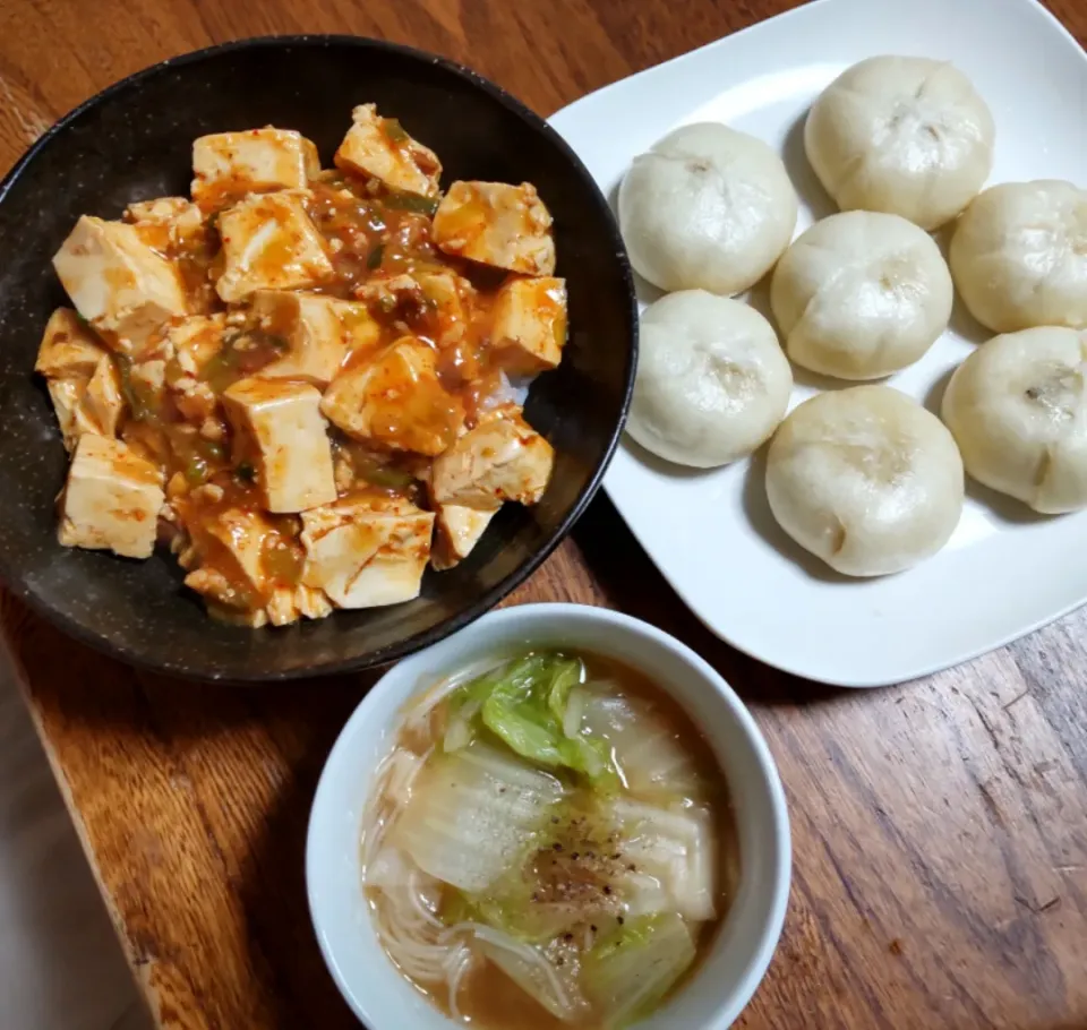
- estimated depth of the steamed bun @ (901, 138): 52.1 cm
- the white tofu cube @ (395, 400) depth: 45.9 cm
- the spot at pixel (549, 88) depth estimate: 54.2 cm
- sensor-to-mapo tofu @ (302, 371) distance: 45.9 cm
- viewer distance to the spot at pixel (626, 852): 46.6 cm
- the steamed bun @ (901, 138) to the white tofu cube @ (395, 400) straight line: 19.7 cm
- the spot at pixel (161, 415) camera depth: 46.6 cm
